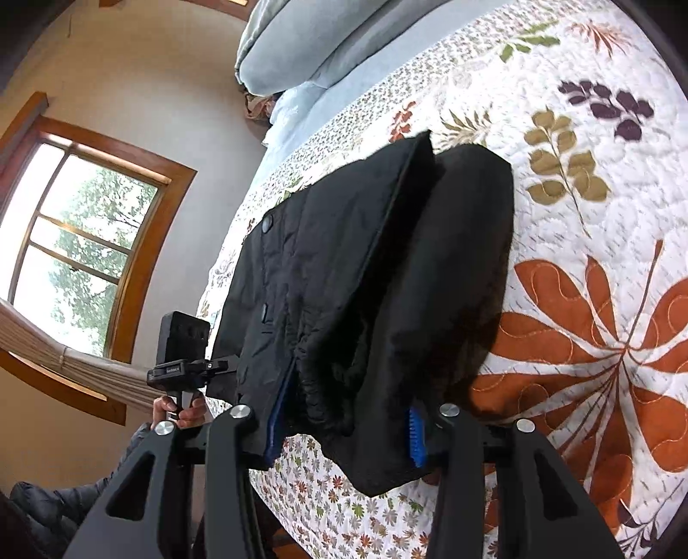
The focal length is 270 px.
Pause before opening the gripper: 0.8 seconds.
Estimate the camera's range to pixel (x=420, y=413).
about 8.1 cm
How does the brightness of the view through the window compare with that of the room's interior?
The window view is much brighter.
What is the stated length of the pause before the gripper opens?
0.8 seconds
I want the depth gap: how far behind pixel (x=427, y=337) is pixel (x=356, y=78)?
about 43.8 cm
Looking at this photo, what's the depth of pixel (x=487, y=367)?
about 12.6 cm
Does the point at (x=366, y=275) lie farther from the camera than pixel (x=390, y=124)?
no
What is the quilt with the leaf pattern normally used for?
Covering a bed and providing warmth.
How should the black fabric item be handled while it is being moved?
Hold it securely at separate points and move it slowly so that it does not slip or bunch up.
